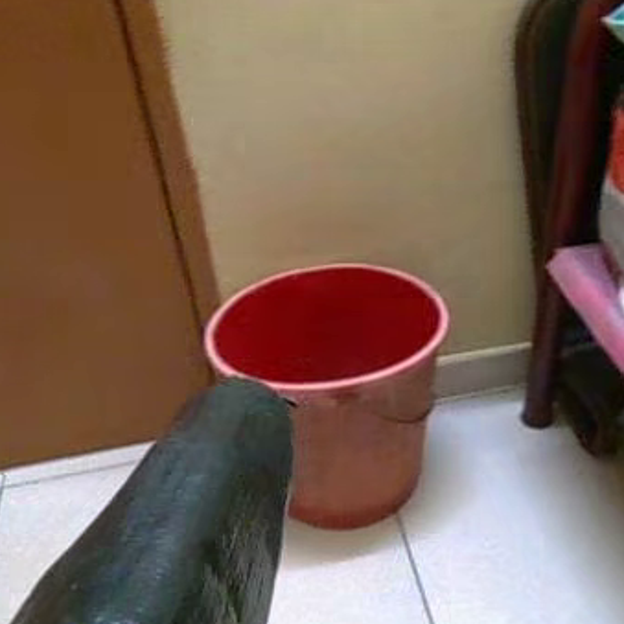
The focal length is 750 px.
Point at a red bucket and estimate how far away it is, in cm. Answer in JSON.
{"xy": [354, 396], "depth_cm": 85.7}
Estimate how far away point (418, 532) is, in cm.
103.4
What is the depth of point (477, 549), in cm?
101.3
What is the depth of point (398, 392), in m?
0.888
